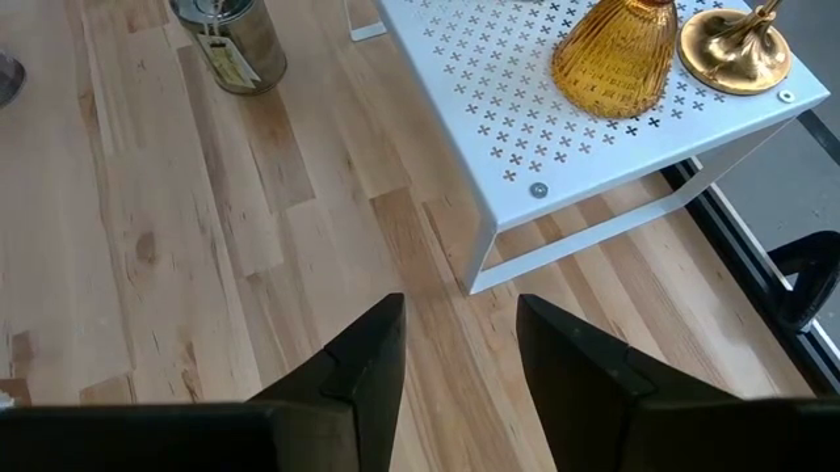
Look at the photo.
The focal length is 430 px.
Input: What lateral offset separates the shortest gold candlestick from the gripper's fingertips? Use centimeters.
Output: 17.4 cm to the right
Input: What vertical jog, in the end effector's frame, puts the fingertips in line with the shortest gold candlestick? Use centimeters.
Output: 7.0 cm up
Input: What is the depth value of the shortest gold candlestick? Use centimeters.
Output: 25.4 cm
